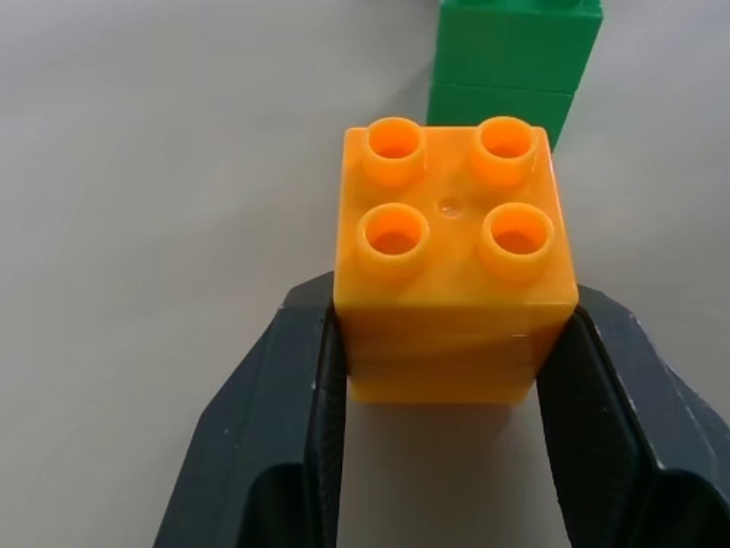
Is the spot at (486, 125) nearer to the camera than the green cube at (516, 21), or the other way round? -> spot at (486, 125)
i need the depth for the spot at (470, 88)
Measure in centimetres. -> 12.5
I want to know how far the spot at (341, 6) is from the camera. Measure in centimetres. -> 17.2
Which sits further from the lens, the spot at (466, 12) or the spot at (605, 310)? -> spot at (466, 12)
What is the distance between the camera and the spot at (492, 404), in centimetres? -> 9.3
